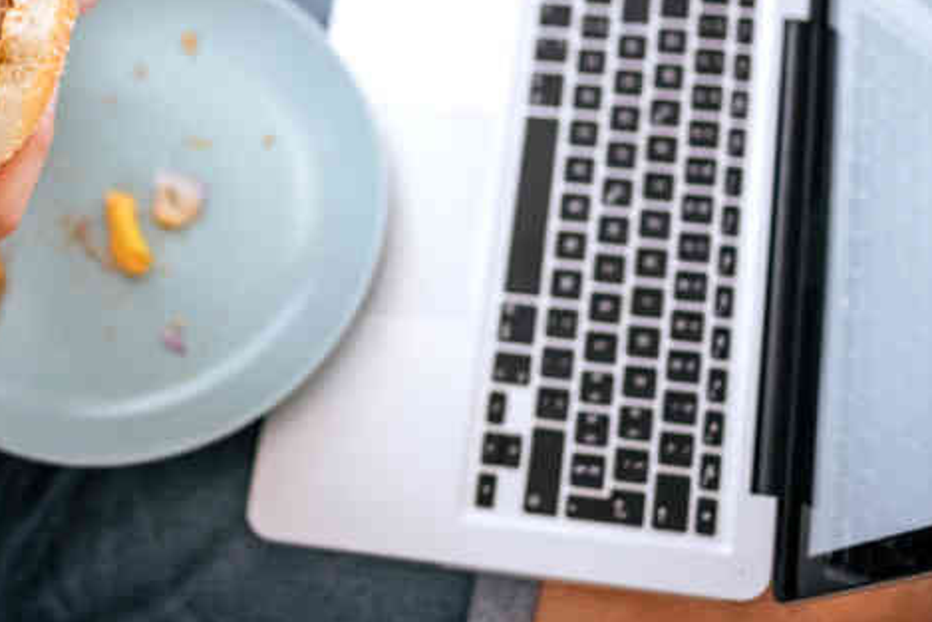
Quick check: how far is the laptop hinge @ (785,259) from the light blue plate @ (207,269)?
27.9cm
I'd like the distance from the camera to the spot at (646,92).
70.4cm
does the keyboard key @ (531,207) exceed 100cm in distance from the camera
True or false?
false
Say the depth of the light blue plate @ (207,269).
68.0cm
